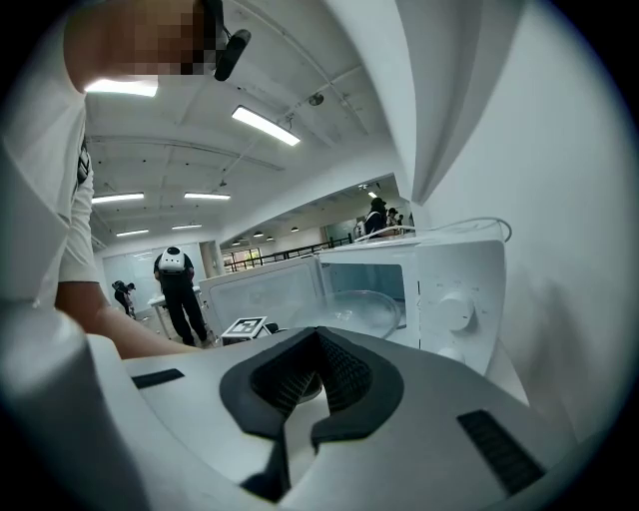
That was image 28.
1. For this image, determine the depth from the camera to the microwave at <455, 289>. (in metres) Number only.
0.12
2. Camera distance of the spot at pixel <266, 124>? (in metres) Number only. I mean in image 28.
1.66
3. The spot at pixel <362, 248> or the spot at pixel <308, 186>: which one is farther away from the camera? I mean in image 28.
spot at pixel <308, 186>
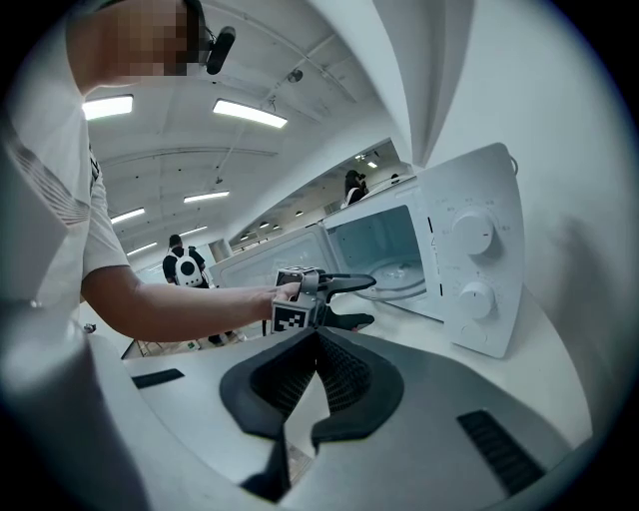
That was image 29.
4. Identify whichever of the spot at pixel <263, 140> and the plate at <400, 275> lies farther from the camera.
spot at pixel <263, 140>
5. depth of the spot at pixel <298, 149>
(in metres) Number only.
3.34
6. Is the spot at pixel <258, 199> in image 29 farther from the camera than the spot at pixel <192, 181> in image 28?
yep
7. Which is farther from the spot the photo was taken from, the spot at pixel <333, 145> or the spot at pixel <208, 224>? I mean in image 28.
spot at pixel <208, 224>
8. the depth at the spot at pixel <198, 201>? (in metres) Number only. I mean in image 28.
4.63
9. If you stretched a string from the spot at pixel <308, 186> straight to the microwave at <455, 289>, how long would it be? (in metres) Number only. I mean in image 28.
3.99
